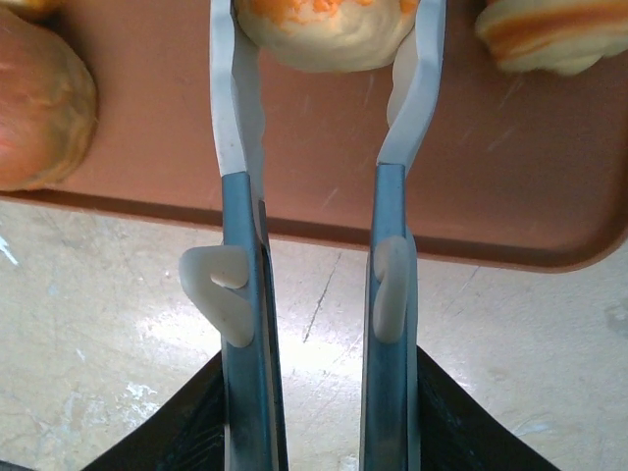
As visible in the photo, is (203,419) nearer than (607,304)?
Yes

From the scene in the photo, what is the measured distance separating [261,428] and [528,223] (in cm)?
15.6

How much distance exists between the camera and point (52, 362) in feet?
0.794

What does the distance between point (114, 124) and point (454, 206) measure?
0.612 ft

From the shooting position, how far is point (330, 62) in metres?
0.109

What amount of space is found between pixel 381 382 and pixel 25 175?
0.212 metres

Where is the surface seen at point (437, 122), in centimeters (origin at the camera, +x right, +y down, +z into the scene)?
(5.8, -5.2, 18.0)

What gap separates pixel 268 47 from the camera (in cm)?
10.7

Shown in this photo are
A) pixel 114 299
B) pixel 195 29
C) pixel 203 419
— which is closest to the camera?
pixel 203 419

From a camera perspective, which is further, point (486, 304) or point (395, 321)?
point (486, 304)

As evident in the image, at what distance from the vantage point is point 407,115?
0.088 metres

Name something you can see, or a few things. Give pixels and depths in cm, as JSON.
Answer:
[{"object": "brown tray", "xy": [324, 167], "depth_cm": 19.2}]

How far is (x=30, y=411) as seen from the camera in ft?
0.819

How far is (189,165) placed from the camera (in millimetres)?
206

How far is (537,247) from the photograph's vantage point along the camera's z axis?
178 millimetres

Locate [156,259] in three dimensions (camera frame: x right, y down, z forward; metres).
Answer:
(-0.090, 0.015, 0.220)

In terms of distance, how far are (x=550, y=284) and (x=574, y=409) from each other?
6.4 cm

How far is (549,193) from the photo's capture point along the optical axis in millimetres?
174
